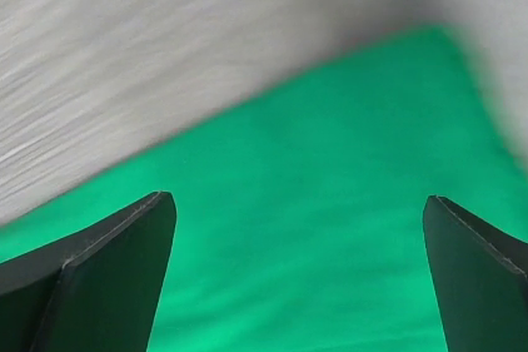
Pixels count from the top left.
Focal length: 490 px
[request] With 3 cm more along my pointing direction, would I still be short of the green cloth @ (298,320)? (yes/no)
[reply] No
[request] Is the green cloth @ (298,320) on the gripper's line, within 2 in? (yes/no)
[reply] No
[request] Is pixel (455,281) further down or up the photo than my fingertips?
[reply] Down
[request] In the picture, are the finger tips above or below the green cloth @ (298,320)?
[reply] Above
